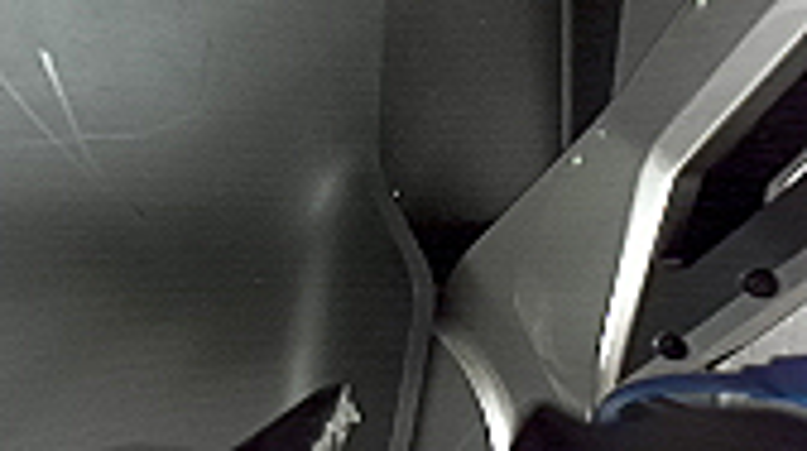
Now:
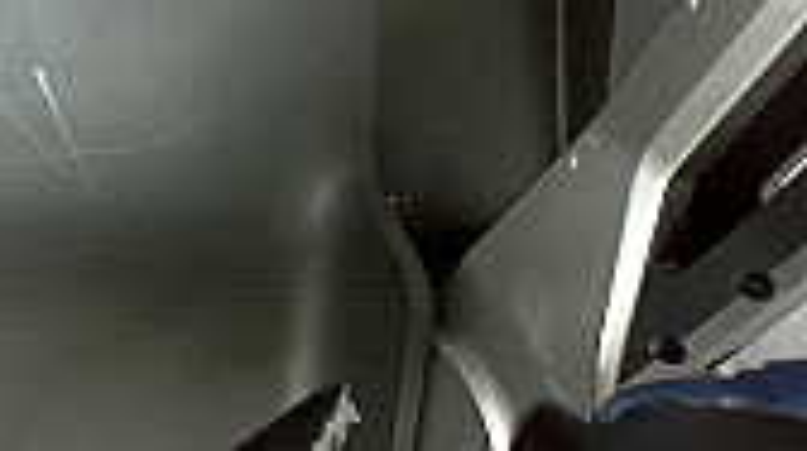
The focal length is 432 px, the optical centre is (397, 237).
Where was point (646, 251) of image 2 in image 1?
[650, 247]
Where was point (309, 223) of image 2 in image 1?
[313, 215]
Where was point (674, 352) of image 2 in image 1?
[677, 348]
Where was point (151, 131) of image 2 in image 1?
[156, 118]
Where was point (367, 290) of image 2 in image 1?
[369, 283]
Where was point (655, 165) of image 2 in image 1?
[662, 160]
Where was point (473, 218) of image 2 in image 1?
[477, 213]
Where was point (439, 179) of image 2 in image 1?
[442, 175]
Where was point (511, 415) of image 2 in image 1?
[511, 409]
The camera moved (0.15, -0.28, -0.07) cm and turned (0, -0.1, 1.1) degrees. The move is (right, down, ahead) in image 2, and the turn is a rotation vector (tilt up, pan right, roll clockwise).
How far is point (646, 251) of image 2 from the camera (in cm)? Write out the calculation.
Match in image 1: (650, 247)
Lens distortion: small
Without the rotation = (650, 247) rotated by (0, 0.1, -1.1) degrees = (651, 242)
Parallax in y = 242 - 251 = -9 px, too small to triangulate
Depth ≈ 13.8 cm
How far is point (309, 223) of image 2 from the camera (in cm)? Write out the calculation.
Match in image 1: (313, 215)
Lens distortion: small
Without the rotation = (313, 215) rotated by (0, 0.1, -1.1) degrees = (313, 217)
Parallax in y = 217 - 223 = -6 px, too small to triangulate
Depth ≈ 18.1 cm
